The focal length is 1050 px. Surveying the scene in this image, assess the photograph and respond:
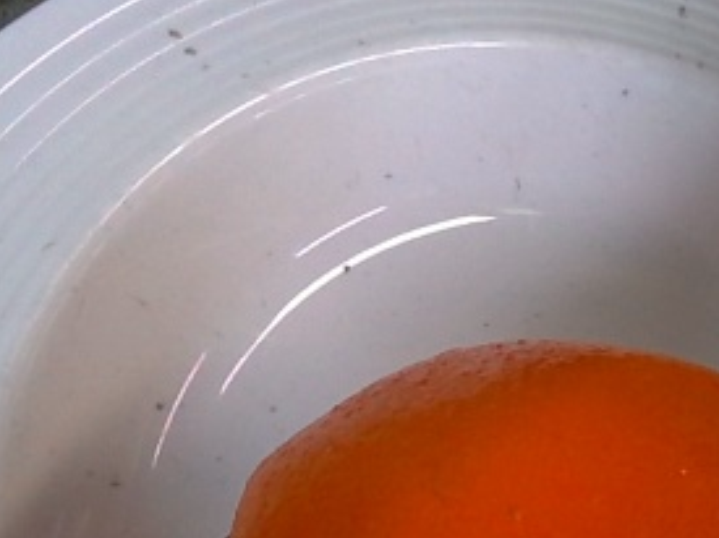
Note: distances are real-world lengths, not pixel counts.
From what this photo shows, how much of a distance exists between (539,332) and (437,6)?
0.056 meters

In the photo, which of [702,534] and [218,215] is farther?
[218,215]

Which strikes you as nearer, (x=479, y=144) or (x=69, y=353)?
(x=69, y=353)

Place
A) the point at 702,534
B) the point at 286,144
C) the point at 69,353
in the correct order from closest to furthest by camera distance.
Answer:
the point at 702,534 → the point at 69,353 → the point at 286,144

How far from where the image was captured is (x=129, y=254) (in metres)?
0.154

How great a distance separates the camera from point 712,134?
0.577 feet

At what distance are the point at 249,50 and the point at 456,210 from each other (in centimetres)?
4.2

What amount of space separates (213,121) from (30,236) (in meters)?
0.032

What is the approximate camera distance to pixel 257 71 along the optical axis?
0.165 meters

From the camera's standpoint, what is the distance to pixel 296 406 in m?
0.159

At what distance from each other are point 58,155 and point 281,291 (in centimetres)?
3.8

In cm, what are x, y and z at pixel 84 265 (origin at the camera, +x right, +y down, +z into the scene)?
(-3.8, 0.0, 15.0)

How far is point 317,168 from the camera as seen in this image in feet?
0.557

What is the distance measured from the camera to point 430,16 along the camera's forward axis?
6.85 inches

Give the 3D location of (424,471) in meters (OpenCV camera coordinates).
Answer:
(0.005, 0.015, 0.078)

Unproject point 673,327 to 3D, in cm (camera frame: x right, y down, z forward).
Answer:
(5.3, 1.0, 17.0)

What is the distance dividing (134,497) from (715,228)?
104mm

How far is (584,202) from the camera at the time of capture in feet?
0.585

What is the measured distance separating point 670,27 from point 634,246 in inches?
1.51

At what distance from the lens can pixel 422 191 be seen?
17.6 centimetres

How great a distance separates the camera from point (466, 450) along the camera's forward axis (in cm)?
7.8

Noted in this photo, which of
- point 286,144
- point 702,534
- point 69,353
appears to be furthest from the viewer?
point 286,144
